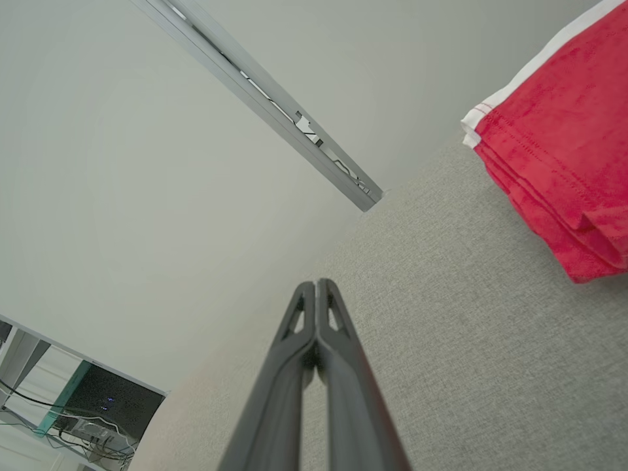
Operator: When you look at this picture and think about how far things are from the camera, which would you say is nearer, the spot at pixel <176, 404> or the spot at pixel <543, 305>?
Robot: The spot at pixel <543, 305>.
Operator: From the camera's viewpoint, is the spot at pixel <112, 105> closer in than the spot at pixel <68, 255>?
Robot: Yes.
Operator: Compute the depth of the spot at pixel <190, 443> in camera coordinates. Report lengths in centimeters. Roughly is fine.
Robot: About 41 cm.
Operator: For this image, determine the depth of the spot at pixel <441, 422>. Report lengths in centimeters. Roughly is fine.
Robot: About 19 cm.
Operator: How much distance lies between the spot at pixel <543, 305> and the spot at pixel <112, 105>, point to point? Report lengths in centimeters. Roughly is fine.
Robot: About 82 cm.
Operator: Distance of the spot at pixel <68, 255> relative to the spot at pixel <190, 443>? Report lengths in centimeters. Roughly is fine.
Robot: About 72 cm.
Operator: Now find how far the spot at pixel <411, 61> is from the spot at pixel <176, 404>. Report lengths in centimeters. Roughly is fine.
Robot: About 79 cm.
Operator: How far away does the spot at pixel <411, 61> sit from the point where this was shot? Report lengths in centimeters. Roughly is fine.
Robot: About 65 cm.
